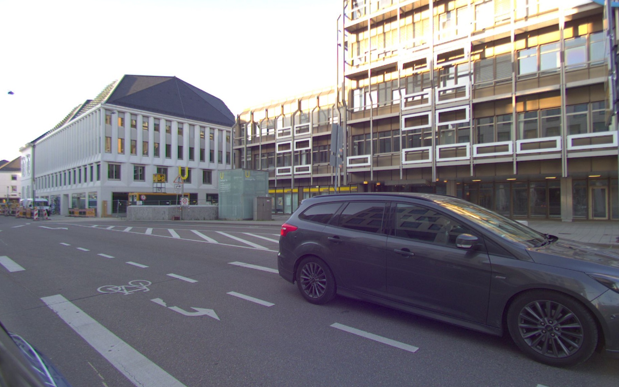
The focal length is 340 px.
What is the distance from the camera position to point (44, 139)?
198ft

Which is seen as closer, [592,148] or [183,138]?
[592,148]

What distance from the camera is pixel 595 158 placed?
19.6m

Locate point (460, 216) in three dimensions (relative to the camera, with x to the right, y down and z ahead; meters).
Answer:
(1.54, 0.23, 3.47)

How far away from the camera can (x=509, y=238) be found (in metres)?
3.15

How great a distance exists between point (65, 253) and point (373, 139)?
23.5 metres

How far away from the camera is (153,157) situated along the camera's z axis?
1782 inches

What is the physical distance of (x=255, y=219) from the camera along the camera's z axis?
2705 centimetres

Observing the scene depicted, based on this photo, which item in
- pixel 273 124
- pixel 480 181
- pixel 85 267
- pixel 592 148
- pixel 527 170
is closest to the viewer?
pixel 85 267

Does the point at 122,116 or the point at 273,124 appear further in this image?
the point at 122,116

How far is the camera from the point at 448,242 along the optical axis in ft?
14.5

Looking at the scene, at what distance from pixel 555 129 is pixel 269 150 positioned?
2712cm

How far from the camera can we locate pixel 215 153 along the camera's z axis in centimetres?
5202

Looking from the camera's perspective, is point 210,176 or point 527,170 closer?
point 527,170

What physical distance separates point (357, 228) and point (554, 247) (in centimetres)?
196

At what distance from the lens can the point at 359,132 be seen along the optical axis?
29.3 metres

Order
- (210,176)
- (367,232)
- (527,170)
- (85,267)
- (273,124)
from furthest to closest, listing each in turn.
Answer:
(210,176) → (273,124) → (527,170) → (85,267) → (367,232)

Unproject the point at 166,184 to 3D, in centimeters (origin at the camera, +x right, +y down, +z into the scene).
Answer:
(-1951, -126, 4642)

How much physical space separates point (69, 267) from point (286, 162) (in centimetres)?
3203

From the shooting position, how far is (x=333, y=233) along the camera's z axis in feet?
14.3

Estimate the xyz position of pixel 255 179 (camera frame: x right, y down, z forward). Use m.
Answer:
(-4.49, -1.11, 28.22)

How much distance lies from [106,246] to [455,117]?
75.0 ft

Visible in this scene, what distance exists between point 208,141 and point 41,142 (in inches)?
1393
